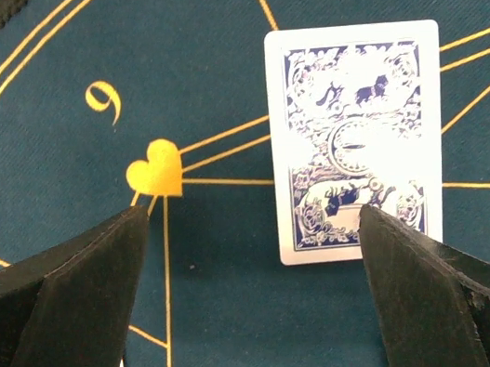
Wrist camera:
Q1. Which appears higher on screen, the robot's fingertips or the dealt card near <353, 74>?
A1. The dealt card near <353, 74>.

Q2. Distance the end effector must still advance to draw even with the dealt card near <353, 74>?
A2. 44 mm.

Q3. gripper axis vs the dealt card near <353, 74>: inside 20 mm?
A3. No.

